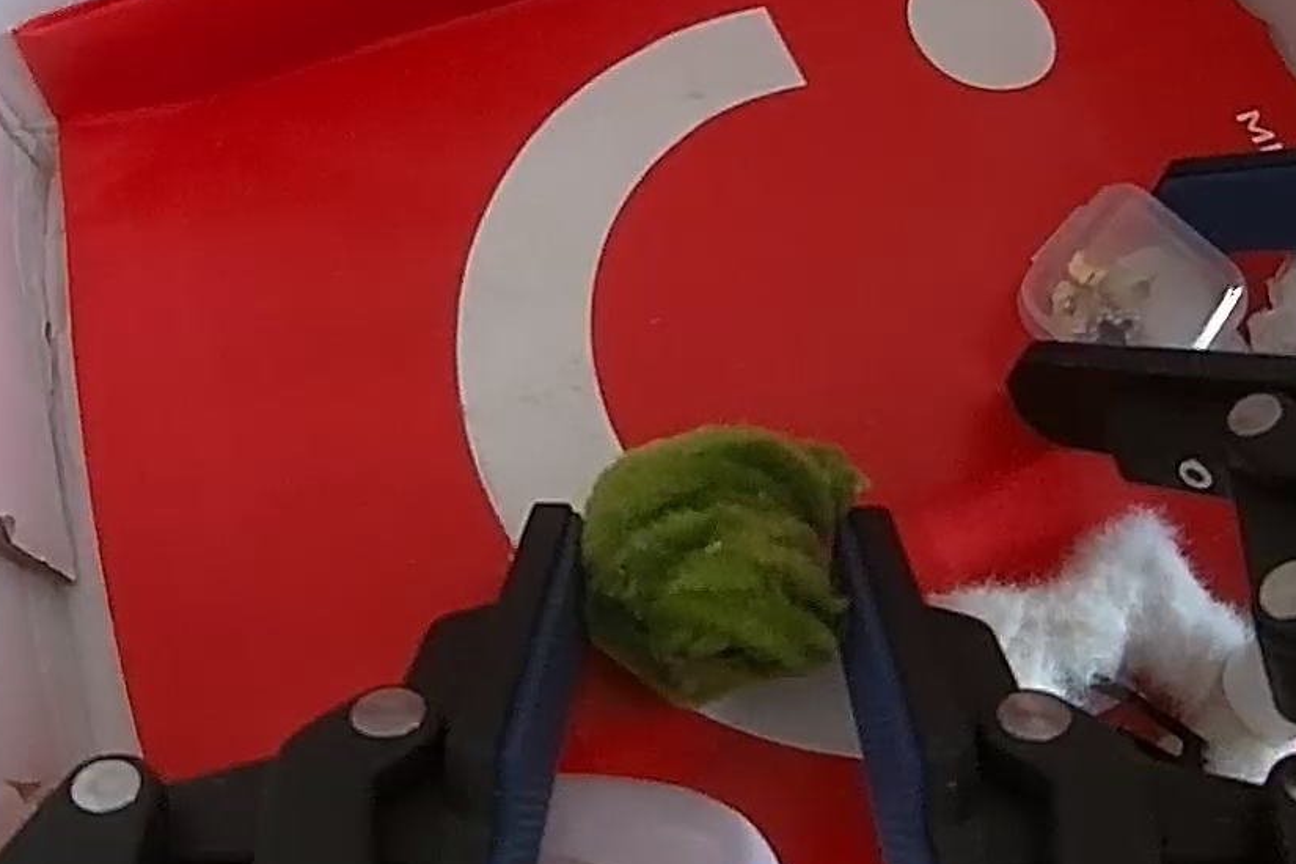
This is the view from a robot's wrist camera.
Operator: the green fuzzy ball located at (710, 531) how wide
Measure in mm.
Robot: For the green fuzzy ball located at (710, 531), the width is 29 mm.
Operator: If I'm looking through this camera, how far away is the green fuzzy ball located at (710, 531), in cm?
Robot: Measured from the camera, the green fuzzy ball located at (710, 531) is 10.5 cm away.
